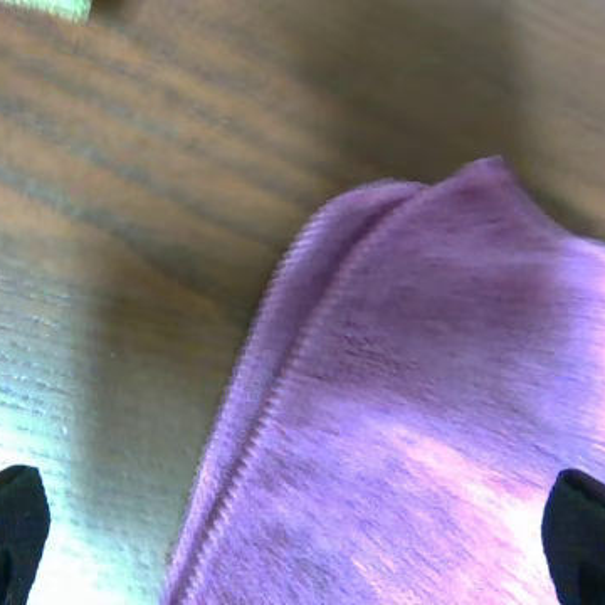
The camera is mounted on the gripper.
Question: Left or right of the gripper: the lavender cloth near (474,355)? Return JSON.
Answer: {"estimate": "right"}

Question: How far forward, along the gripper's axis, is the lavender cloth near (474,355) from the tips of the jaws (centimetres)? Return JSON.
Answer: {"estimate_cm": 6.8}

